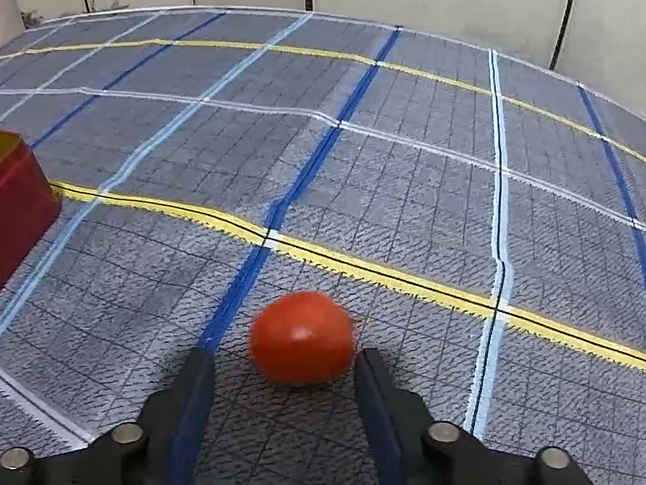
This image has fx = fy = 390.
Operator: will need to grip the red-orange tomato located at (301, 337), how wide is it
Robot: 3.3 cm
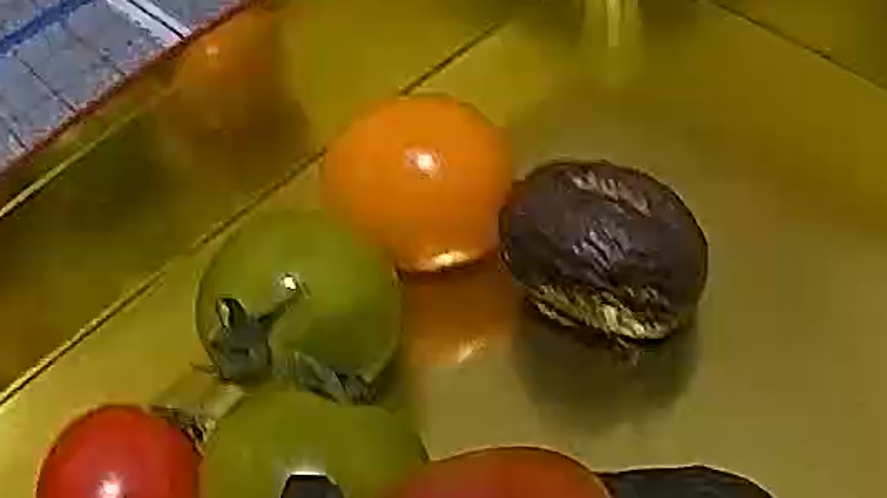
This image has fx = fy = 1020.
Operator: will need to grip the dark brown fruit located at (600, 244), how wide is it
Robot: 3.9 cm
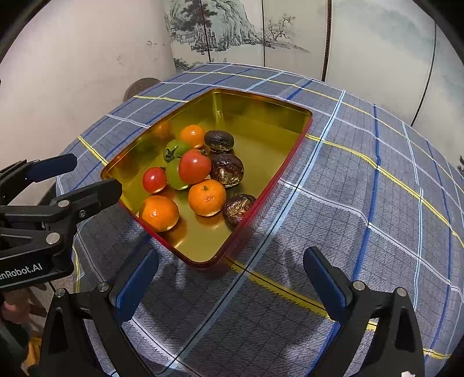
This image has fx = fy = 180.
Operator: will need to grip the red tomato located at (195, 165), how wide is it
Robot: 3.0 cm
